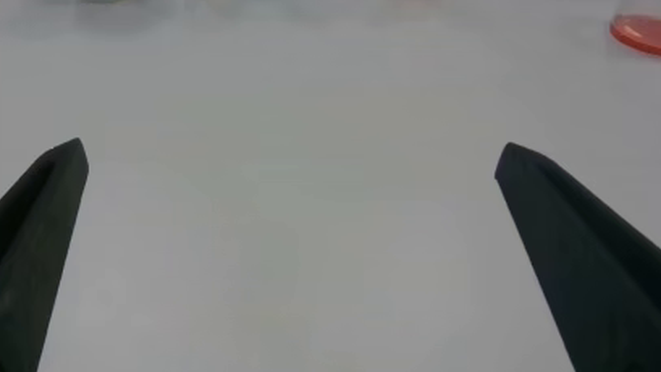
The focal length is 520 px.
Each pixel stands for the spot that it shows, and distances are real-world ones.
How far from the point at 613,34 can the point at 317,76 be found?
0.908ft

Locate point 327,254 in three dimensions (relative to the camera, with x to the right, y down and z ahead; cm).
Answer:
(-0.3, 3.6, 27.9)

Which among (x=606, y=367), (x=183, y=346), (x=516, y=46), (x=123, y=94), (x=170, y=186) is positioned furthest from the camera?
(x=516, y=46)

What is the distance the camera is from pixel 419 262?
283 mm

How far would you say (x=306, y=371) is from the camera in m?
0.231

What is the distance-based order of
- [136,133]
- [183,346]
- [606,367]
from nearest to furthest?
[606,367]
[183,346]
[136,133]

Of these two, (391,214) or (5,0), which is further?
(5,0)

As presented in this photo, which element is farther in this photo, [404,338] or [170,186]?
[170,186]

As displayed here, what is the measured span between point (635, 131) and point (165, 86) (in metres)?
0.333

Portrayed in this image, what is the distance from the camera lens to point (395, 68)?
16.71 inches

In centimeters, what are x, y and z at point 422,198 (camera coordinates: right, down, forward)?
(5.3, 0.7, 32.0)

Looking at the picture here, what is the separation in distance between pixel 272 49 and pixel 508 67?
0.190 meters

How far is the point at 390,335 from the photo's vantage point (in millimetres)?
249

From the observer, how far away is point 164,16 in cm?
45.4

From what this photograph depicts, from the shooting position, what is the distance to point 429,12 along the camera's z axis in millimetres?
504

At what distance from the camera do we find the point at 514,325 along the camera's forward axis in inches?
10.33

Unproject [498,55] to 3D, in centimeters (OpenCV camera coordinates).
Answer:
(13.6, -10.8, 45.4)

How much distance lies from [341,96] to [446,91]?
80 mm

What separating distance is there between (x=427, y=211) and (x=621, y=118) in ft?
0.610

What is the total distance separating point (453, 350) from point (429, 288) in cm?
3.4

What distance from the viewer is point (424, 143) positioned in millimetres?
357

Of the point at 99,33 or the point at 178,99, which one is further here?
the point at 99,33

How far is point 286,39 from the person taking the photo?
442 millimetres
